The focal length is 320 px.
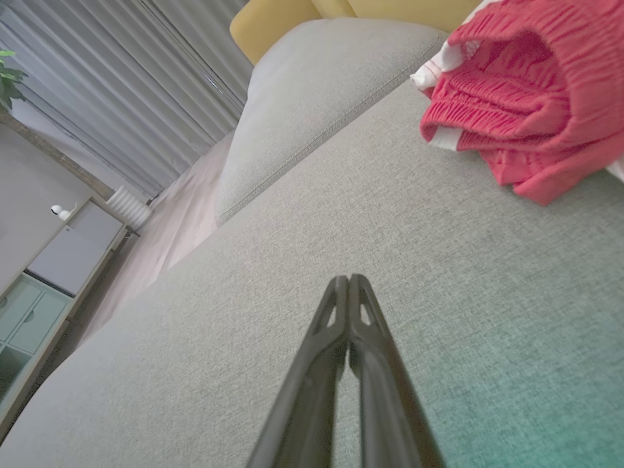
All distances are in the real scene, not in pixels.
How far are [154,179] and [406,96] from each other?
161.13 inches

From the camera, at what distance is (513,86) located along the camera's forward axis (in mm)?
147

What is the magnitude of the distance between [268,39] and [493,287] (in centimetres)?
287.6

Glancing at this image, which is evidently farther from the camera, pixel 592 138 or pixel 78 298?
pixel 78 298

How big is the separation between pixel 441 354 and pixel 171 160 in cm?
410.4

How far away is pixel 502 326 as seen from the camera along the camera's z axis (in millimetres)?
117

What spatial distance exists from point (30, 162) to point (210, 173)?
156.8cm

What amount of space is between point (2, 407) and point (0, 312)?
1.664ft

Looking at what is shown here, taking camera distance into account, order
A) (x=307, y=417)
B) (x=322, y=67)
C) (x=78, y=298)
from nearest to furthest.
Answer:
(x=307, y=417) → (x=322, y=67) → (x=78, y=298)

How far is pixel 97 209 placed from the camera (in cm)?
280.9

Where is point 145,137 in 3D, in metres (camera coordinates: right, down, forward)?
(-1.765, -1.020, 3.675)

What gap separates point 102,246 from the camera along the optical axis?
2628mm

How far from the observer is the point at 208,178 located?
9.076ft

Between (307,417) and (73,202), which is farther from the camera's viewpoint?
(73,202)

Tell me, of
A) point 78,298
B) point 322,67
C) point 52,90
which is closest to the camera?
point 322,67

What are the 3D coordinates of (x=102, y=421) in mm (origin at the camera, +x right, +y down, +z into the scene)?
(-179, 160, 273)

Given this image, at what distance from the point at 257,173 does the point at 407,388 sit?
1.908ft

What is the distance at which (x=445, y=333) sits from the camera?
0.129 m

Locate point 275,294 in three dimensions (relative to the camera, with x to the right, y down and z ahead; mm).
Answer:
(-25, 42, 223)

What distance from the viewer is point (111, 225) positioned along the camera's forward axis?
9.268 feet

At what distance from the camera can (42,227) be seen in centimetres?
267.6

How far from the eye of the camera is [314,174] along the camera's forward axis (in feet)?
1.060

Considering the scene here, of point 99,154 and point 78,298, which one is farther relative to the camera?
point 99,154
